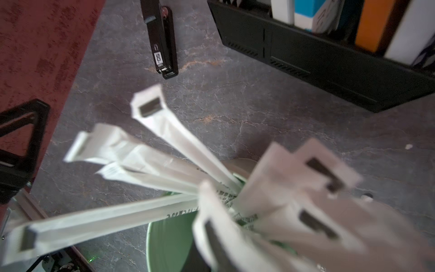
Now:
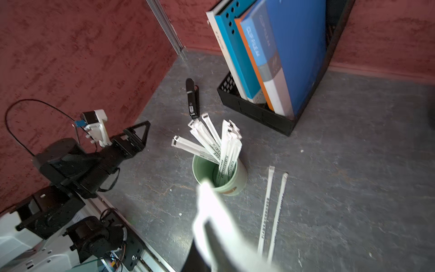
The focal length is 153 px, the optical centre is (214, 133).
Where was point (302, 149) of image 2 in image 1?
[409, 141]
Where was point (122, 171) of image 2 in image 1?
[63, 176]
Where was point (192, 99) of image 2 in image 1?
[160, 37]
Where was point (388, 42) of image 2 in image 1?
out of view
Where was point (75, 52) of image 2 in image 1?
out of view
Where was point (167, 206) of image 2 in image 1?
[138, 240]
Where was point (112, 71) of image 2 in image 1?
out of view
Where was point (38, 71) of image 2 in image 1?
out of view
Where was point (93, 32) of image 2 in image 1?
out of view
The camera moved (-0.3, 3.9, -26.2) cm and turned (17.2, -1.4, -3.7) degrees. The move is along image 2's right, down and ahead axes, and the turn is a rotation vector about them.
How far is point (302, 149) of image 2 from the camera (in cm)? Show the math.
Same point in image 1: (409, 141)
Lens distortion: small
Corrected for the turn = (409, 141) rotated by (-17.2, 1.4, 3.7) degrees = (433, 205)
Shift in x = 433 - 302 = 131 px
Pixels from centre = 433 - 214 = 219 px
Depth = (focal length * move right - pixels from centre * move ahead) / shift = (153 * (-0.3) - 219 * (-26.2)) / 131 = (-45.9 - (-5737.8)) / 131 = 5691.9 / 131 = 43.4 cm
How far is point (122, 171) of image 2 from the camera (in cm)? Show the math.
Same point in image 1: (63, 176)
Lens distortion: small
Corrected for the turn = (63, 176) rotated by (-17.2, 1.4, 3.7) degrees = (47, 218)
Shift in x = 47 - 122 = -75 px
Pixels from centre = 47 - 214 = -167 px
Depth = (focal length * move right - pixels from centre * move ahead) / shift = (153 * (-0.3) - (-167) * (-26.2)) / (-75) = (-45.9 - 4375.4) / (-75) = -4421.3 / (-75) = 59.0 cm
